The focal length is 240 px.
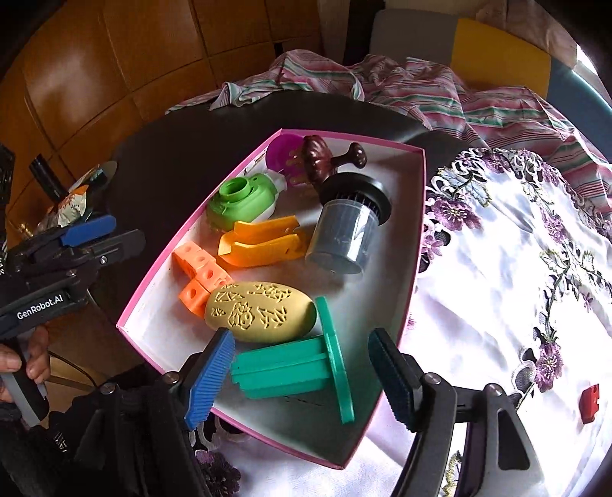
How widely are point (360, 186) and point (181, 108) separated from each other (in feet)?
2.847

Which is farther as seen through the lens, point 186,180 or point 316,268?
point 186,180

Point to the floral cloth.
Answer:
(516,268)

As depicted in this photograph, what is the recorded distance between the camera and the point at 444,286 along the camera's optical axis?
0.532 ft

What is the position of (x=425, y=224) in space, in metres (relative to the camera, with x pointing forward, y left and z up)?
(0.198, -0.117, 0.040)

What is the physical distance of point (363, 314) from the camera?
156 millimetres

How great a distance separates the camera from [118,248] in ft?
0.395

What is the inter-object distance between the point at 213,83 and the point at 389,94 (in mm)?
814

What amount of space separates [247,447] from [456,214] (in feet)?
0.902

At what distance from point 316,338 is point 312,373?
1.8cm

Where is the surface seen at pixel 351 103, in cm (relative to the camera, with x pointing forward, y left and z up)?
(40.5, -10.8, 34.8)

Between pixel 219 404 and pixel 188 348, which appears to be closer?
pixel 219 404

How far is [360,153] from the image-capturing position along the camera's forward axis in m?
0.179

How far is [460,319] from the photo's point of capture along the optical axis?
0.146m

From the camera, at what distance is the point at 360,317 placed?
155 mm

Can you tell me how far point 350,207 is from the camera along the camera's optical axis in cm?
15.1

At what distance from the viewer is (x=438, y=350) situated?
5.42 inches

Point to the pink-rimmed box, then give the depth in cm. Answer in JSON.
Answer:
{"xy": [419, 214], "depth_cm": 17.2}

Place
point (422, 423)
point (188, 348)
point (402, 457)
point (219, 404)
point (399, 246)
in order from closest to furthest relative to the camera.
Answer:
point (422, 423) < point (402, 457) < point (219, 404) < point (188, 348) < point (399, 246)
